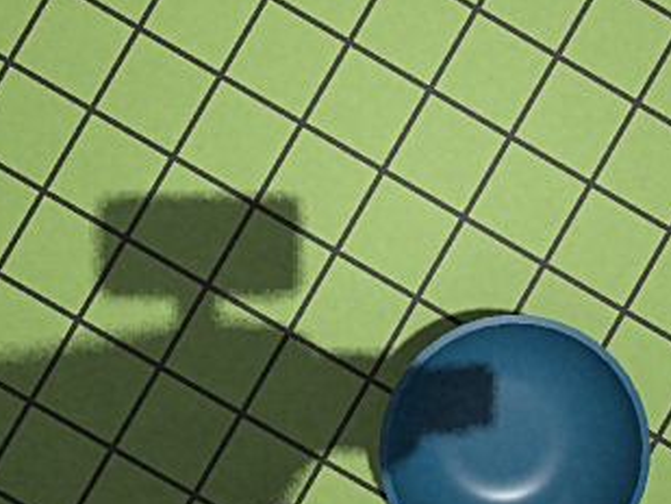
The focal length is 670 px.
How far into the scene is pixel (383, 463), counting from the camera? Roughly is fine.

25 cm

Estimate how far from the lens the bowl @ (515, 450) is. Roughly is fine.

27 cm

What is the depth value of pixel (509, 133)? Roughly is fine.

27 cm

How far from the camera would you say pixel (559, 285) is? Roughly is fine.

27 cm

How far would I have to move to get from pixel (83, 29) to the bowl @ (515, 450) in a straight line? Roughly is fine.

24 cm

Length of the straight line joining pixel (387, 129) and pixel (559, 285)? Roughly is fine.

9 cm

